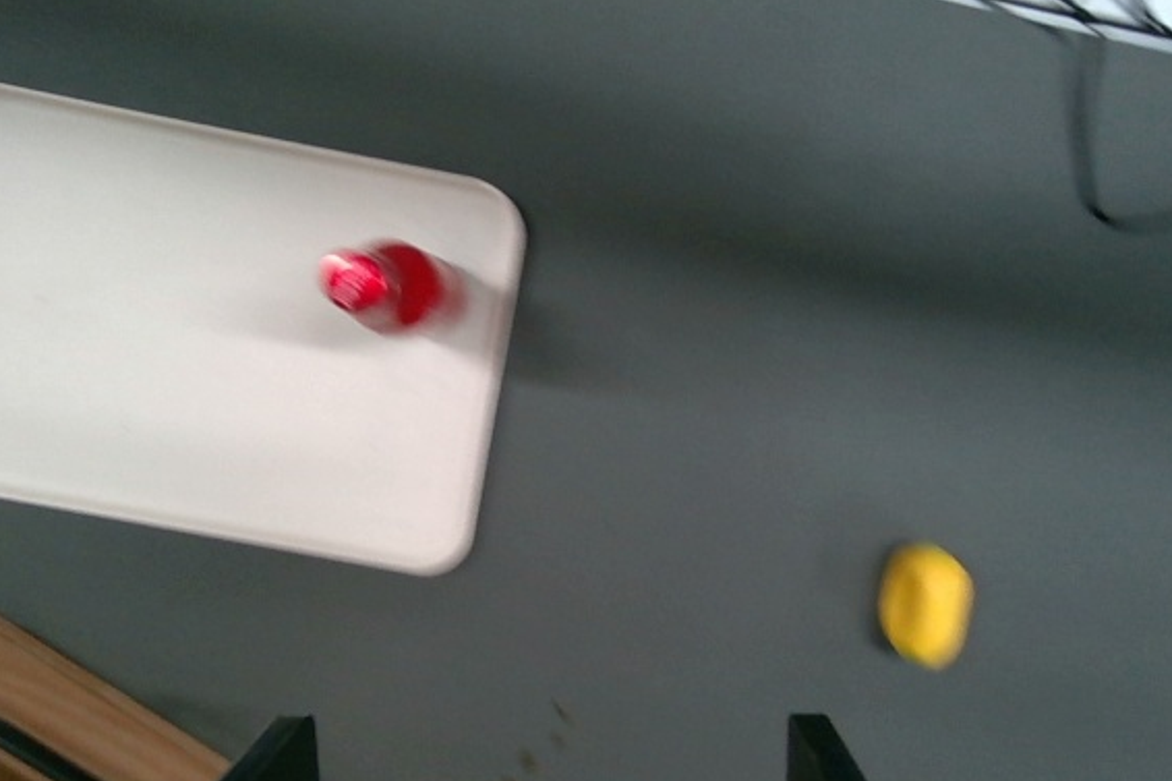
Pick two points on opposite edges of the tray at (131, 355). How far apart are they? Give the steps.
True span ≈ 26.9 cm
Edge pixels: (161, 526), (233, 133)
Apparent span = sqrt((233 - 161)^2 + (526 - 133)^2) = 400 px
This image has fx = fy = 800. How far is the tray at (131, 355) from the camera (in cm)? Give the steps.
Depth = focal length * true span / apparent span = 800 * 26.9 / 400 = 53.8 cm
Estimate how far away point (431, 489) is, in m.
0.554
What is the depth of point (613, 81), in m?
0.519
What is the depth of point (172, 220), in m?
0.519
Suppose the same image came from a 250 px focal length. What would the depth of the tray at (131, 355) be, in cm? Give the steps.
Depth = focal length * true span / apparent span = 250 * 26.9 / 400 = 16.8 cm
